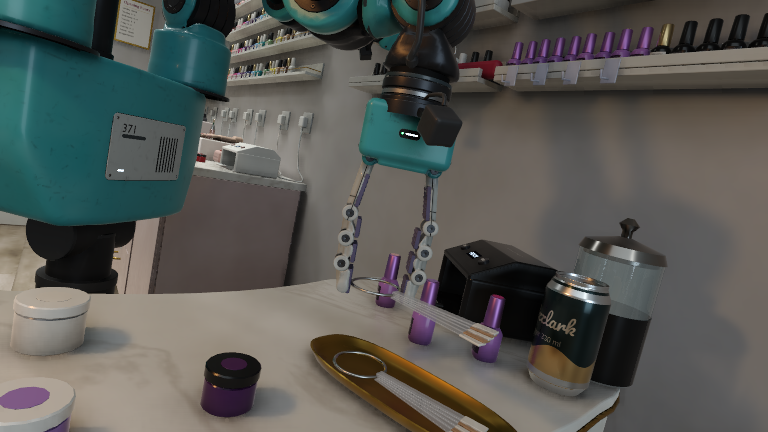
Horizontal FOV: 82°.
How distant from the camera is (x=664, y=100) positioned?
0.745 meters

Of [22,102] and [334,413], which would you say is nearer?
[334,413]

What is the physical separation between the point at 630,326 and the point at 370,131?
1.229 ft

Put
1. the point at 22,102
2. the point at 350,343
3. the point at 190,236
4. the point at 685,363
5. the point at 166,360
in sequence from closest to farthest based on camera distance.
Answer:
the point at 166,360 → the point at 350,343 → the point at 22,102 → the point at 685,363 → the point at 190,236

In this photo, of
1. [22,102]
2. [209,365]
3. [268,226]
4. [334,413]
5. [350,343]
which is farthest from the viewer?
[268,226]

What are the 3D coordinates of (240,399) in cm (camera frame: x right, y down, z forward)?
(-10.2, 13.1, 31.6)

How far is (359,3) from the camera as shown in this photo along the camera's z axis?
15.53 inches

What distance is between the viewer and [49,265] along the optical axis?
74.8cm

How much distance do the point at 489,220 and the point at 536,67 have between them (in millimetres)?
341

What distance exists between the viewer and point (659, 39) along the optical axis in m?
0.703

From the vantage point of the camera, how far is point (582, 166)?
0.849 metres

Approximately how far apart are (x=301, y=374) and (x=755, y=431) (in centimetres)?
63.9

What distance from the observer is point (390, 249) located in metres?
1.297

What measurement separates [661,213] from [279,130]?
1.605 metres

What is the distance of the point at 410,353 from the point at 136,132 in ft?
1.813

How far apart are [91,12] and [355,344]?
554 mm

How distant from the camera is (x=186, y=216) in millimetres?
1530

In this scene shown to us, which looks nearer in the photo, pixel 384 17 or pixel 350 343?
pixel 384 17

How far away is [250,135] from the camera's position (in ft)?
7.731

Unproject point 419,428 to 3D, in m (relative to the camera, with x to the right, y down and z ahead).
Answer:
(0.026, 0.159, 0.332)

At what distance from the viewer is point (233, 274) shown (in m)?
1.670

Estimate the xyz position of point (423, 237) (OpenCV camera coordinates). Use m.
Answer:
(0.037, 0.020, 0.417)

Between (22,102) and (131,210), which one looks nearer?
(22,102)
